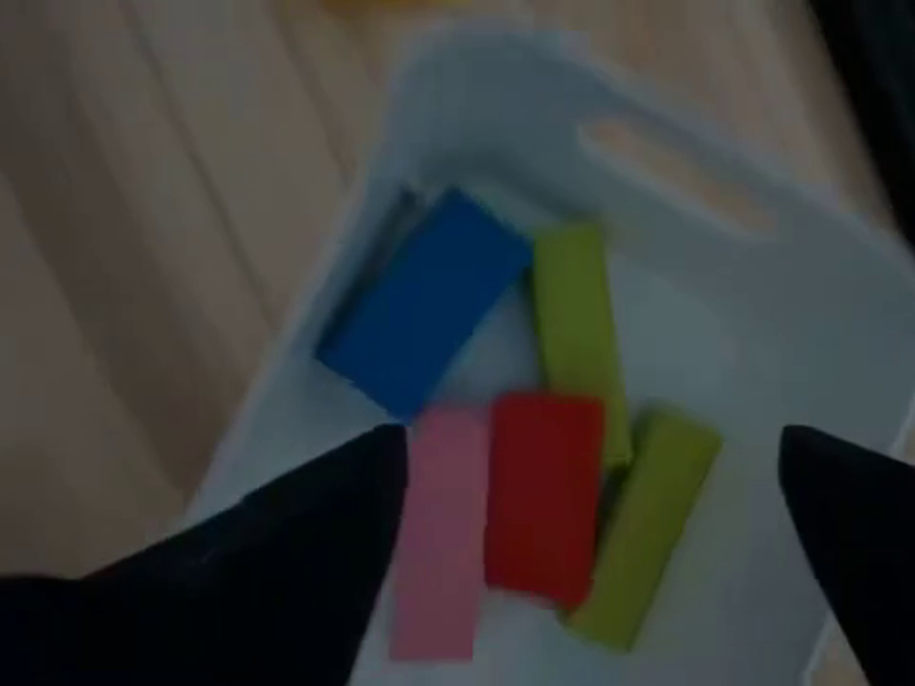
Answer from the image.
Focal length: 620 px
Direction to move the gripper sideways, away from the blue block at (464,258): right.
Shifting the green block at (578,343) onto where the blue block at (464,258) is means going, along the camera's axes, 0.033 m left, 0.024 m up and 0.021 m back.
